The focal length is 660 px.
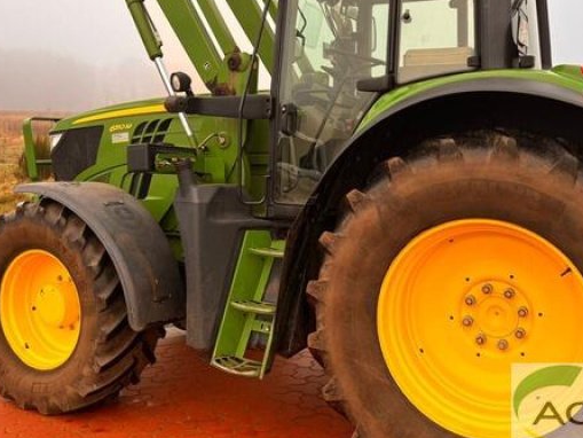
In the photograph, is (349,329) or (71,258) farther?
(71,258)

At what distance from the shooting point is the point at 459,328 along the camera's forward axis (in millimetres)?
2758

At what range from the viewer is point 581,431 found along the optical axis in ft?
8.12

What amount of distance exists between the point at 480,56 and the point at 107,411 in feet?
9.08

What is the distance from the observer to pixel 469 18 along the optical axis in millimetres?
2961

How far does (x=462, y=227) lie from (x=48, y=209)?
240cm

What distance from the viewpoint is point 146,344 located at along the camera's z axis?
12.3 ft

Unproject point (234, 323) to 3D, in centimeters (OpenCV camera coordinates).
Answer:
(-29, 53, 343)

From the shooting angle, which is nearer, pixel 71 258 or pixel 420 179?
pixel 420 179

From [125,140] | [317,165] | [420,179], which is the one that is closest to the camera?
[420,179]

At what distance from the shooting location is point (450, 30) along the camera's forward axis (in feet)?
9.90

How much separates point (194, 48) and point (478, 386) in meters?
2.58

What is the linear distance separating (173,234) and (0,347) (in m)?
1.18

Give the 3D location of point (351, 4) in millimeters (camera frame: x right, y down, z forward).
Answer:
(309, -1113, 3343)

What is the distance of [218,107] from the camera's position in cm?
384

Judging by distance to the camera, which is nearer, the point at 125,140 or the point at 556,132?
the point at 556,132

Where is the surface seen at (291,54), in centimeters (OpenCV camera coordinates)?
(0, -88, 347)

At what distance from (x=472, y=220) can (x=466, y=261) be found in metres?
0.23

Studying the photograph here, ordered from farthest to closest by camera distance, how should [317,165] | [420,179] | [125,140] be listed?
[125,140], [317,165], [420,179]

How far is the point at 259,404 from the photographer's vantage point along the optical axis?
3.94 m

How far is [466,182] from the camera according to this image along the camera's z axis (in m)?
2.53

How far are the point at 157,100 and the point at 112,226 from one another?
1089 millimetres

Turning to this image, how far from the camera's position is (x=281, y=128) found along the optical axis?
3.51 m
